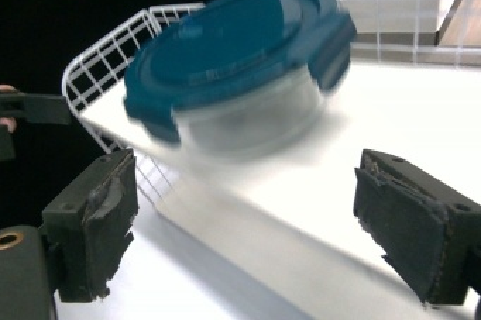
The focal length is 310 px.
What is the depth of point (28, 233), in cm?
6.7
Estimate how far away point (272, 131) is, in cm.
19.9
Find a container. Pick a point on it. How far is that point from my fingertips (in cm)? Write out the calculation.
Where the fingertips would meet: pixel (243, 168), depth ~ 11.2 cm
Container: pixel (232, 78), depth ~ 16.8 cm
Forward = object depth - fingertip depth = 16.8 - 11.2 = 5.6 cm
Right of the fingertips ~ -0.2 cm
Down from the fingertips ~ -4.6 cm
Total distance = sqrt(forward**2 + right**2 + down**2) = sqrt(5.6**2 + (-0.2)**2 + (-4.6)**2) = 7.2 cm
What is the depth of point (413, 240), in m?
0.07
